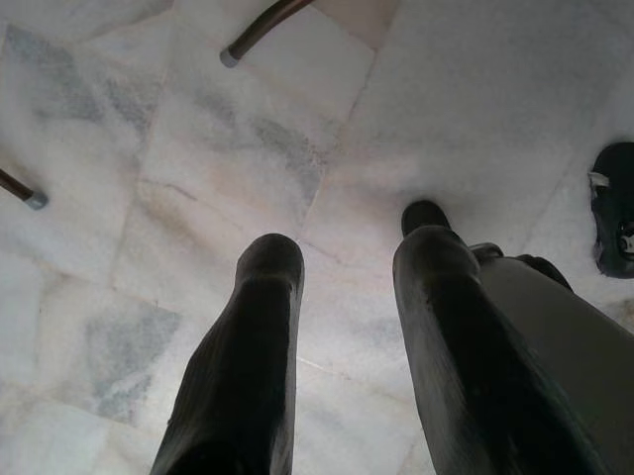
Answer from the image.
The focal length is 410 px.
**Question:** How far from the camera would you say the surface at <109, 456> is in m? Leave out the unit.
**Answer:** 0.734

**Question:** how far apart the pale veined marble floor at pixel <150, 177> and the surface at <109, 456>
Give it in m. Leave out the unit.
**Answer:** 0.518

**Question:** Is the pale veined marble floor at pixel <150, 177> less than 0.83 m from the camera? Return a boolean.
**Answer:** true

**Question:** Where along the depth axis is the surface at <436, 123>, counting from the camera in m? Leave out the unit.
**Answer:** 0.571

**Question:** Compute the depth of the surface at <311, 100> in camera coordinates. Give it in m. Leave out the unit.
**Answer:** 0.584

**Question:** Find the distance between the surface at <517, 213> and the camera. Give it in m. Leave out the unit.
**Answer:** 0.584

